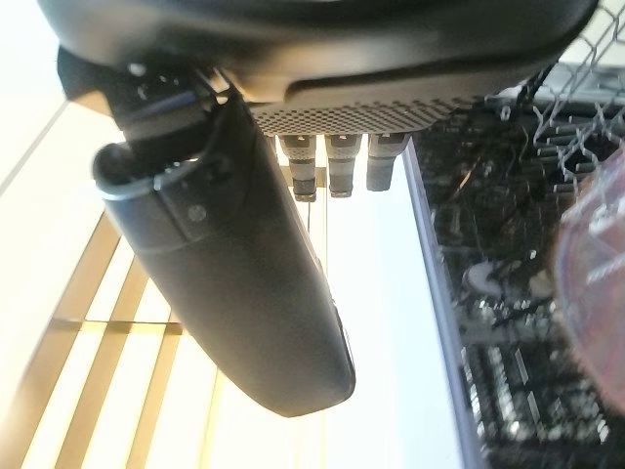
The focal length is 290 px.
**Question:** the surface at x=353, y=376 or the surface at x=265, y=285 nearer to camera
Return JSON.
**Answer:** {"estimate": "surface at x=265, y=285"}

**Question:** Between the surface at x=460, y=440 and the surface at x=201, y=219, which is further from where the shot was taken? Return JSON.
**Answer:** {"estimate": "surface at x=460, y=440"}

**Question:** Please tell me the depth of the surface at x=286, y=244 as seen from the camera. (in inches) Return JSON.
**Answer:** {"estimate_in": 2.7}

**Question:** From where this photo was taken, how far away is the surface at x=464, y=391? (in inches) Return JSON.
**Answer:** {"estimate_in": 8.2}

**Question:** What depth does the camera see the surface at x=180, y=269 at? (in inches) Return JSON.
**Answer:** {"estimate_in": 2.4}

